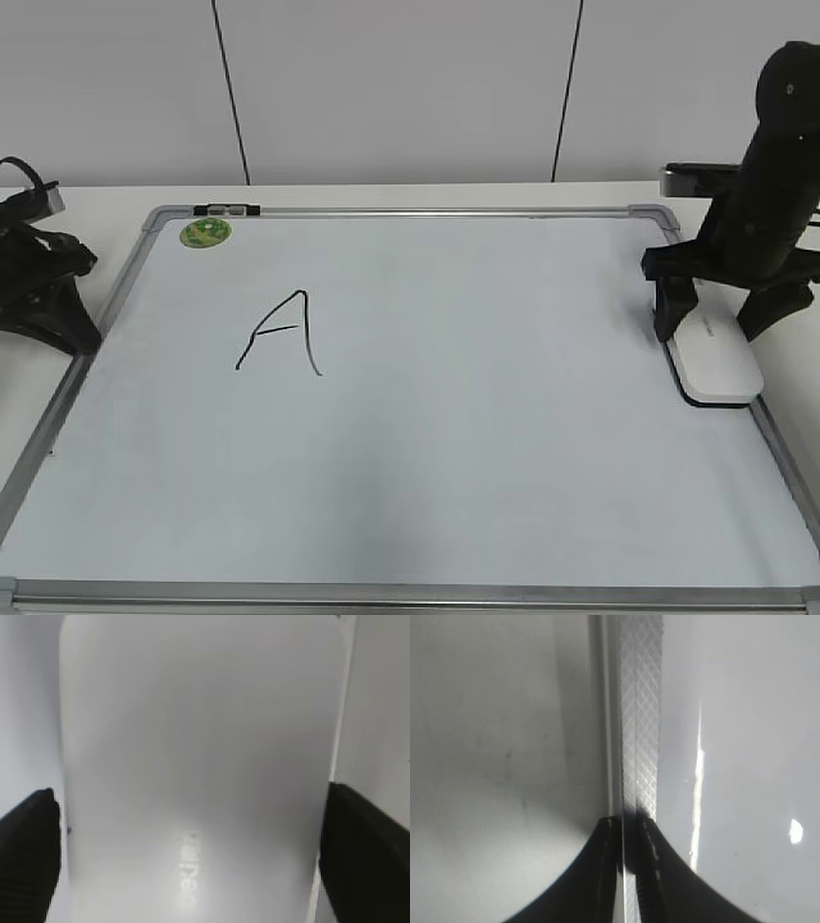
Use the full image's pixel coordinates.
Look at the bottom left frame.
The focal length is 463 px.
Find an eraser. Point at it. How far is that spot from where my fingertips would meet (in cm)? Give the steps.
Where the fingertips would meet: pixel (187, 819), depth ≈ 12.1 cm
Eraser: pixel (196, 749), depth ≈ 10.6 cm
Forward = object depth − fingertip depth = 10.6 − 12.1 = -1.5 cm
Right of the fingertips ≈ 0.2 cm
Down from the fingertips ≈ -1.9 cm
Total distance = √(forward² + right² + down²) = √((-1.5)² + 0.2² + (-1.9)²) = 2.4 cm
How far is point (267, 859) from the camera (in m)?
0.12
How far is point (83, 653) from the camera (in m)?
0.10
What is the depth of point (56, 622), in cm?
13.7
